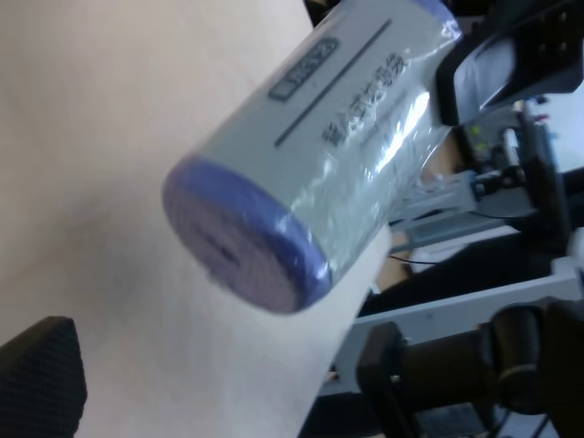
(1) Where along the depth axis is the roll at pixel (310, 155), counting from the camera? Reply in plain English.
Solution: The depth is 17.3 cm.
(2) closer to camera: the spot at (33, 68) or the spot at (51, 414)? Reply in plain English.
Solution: That would be the spot at (51, 414).
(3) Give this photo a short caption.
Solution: Wrapped purple roll above a pale surface
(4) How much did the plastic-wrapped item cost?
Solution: The photo doesn't show a price, so I can't tell.
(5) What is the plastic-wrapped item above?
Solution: It is above a pale, light-coloured surface.
